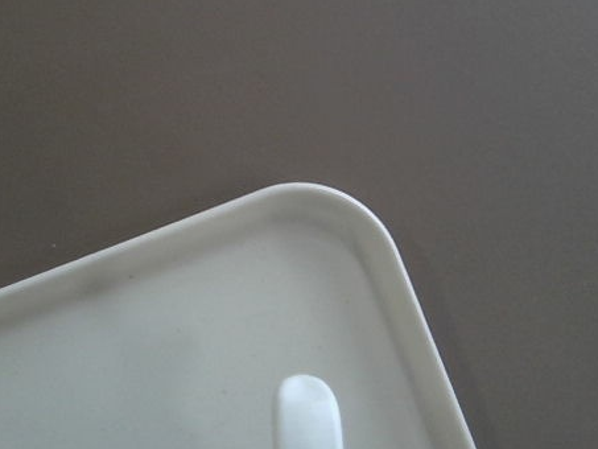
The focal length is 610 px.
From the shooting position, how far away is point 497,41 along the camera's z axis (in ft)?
0.71

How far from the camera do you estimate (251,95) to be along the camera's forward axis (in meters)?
0.20

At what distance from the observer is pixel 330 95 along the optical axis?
0.671 ft

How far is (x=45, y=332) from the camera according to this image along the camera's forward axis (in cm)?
17.9

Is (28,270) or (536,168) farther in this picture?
(536,168)

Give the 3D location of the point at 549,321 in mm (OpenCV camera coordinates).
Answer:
(83, 32, 208)

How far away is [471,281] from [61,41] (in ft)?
0.51

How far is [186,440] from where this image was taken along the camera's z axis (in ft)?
0.60

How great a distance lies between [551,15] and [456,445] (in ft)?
0.49

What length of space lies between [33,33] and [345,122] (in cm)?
10.4

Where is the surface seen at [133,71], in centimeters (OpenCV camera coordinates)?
(-5.3, -4.9, 19.5)

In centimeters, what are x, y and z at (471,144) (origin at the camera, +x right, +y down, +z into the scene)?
(5.8, -2.7, 21.0)

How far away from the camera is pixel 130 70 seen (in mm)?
195

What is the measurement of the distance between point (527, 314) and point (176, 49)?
5.68 inches

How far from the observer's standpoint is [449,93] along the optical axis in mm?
211

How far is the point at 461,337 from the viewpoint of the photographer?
202 mm

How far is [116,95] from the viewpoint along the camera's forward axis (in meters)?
0.19

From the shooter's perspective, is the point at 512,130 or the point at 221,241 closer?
the point at 221,241

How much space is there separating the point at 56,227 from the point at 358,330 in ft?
0.33

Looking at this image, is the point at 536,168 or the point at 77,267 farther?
the point at 536,168

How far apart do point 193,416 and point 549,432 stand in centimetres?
11.5
